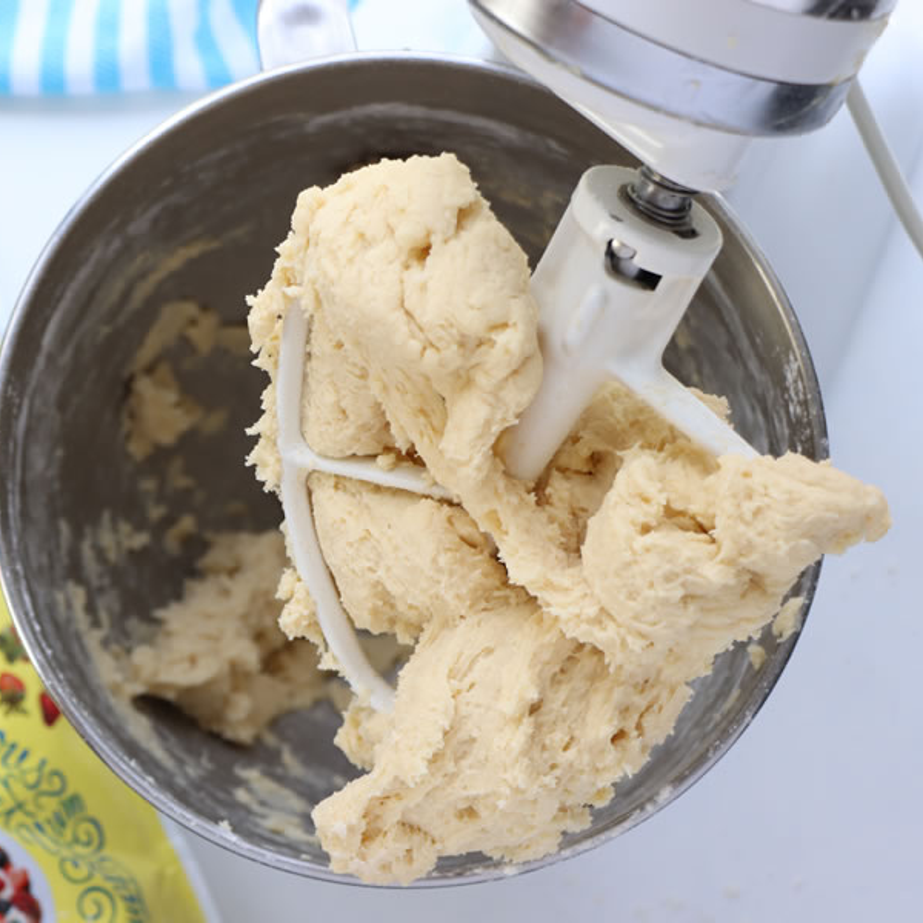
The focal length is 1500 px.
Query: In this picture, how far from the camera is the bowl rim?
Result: 41.1 cm
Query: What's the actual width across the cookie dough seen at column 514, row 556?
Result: 15.7 cm
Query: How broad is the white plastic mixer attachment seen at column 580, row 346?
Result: 11.7 cm
